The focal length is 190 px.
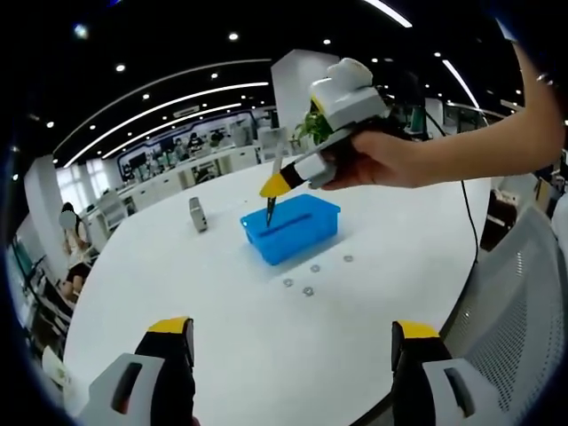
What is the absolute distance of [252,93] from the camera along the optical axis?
4.308 m

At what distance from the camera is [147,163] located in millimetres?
3933

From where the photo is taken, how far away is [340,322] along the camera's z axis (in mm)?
205

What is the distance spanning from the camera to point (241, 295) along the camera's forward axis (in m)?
0.264

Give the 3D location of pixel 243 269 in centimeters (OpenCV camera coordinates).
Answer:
(-8.8, 6.7, 31.3)

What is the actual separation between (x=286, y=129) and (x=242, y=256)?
2.955m

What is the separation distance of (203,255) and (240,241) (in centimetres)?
8.8

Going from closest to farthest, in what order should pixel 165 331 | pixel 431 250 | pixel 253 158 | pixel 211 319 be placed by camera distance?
pixel 165 331 → pixel 211 319 → pixel 431 250 → pixel 253 158

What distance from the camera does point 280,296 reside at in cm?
25.4

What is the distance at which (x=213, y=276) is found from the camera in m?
0.306

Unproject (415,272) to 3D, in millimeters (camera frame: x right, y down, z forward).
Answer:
(191, 65, 246)

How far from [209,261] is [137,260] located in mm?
269

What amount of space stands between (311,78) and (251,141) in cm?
163.7

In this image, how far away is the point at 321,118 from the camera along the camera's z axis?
0.650m

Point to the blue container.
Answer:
(294, 225)

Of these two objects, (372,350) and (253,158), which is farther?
(253,158)

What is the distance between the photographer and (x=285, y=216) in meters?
0.413

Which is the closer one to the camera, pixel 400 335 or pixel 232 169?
pixel 400 335
